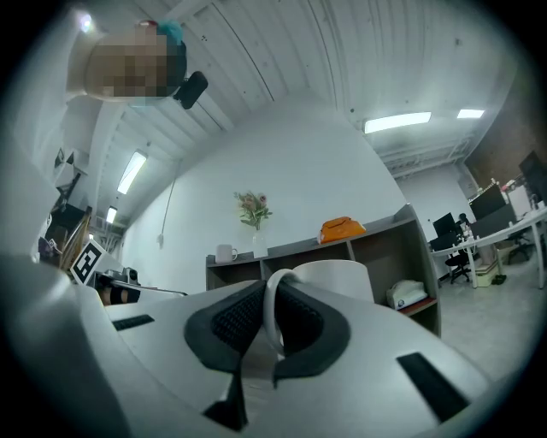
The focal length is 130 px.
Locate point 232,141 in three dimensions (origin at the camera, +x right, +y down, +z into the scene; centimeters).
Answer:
(-41.4, -76.8, 116.6)

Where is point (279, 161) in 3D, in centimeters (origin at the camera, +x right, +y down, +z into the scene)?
(3.9, -36.2, 79.1)

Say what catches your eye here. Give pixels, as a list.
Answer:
- cup [338,278]

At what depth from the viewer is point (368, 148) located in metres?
0.575

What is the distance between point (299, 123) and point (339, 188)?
658mm

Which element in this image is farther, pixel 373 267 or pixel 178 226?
pixel 178 226

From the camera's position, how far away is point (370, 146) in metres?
0.573

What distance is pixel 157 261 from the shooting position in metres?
1.077

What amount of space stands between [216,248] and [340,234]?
21.80 inches

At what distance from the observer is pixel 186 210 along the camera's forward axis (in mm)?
1083

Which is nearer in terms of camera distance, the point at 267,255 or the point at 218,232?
the point at 267,255

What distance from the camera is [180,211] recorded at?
113.2 cm

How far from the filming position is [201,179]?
1.153m

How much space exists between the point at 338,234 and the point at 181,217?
1288 millimetres

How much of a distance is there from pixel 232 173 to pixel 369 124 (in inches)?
61.64

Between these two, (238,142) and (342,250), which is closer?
(342,250)

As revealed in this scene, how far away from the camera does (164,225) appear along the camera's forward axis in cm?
122.3

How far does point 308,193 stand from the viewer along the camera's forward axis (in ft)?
2.079
